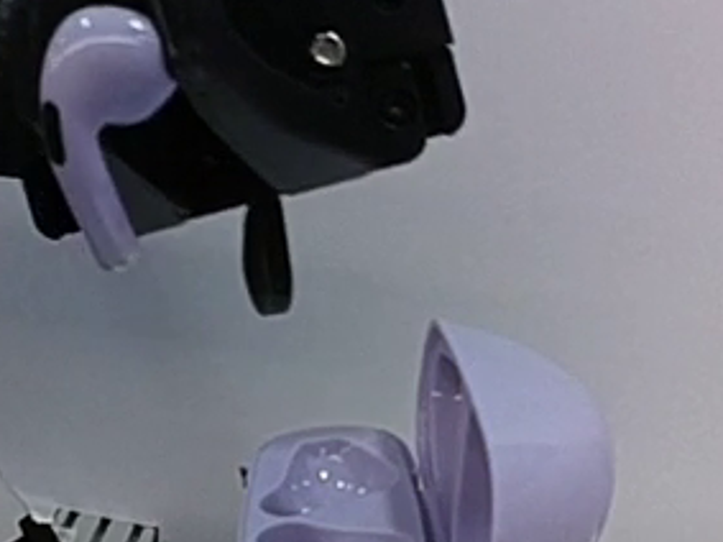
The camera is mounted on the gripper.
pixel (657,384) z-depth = 0.630 m
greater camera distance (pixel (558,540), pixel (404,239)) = Pixel (404,239)
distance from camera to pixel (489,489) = 0.071 m
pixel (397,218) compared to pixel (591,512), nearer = Pixel (591,512)
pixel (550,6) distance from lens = 0.537 m
